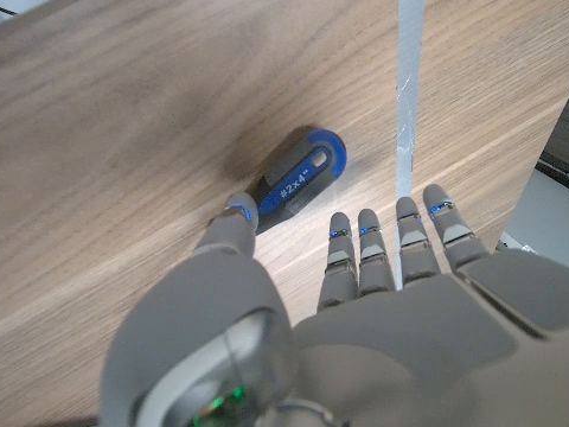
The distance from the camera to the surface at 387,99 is 19.0 cm.
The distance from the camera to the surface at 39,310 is 19.5 cm.
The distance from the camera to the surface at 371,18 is 15.4 cm.
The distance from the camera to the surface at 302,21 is 14.4 cm.
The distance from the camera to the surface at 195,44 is 13.6 cm.
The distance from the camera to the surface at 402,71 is 18.1 cm.
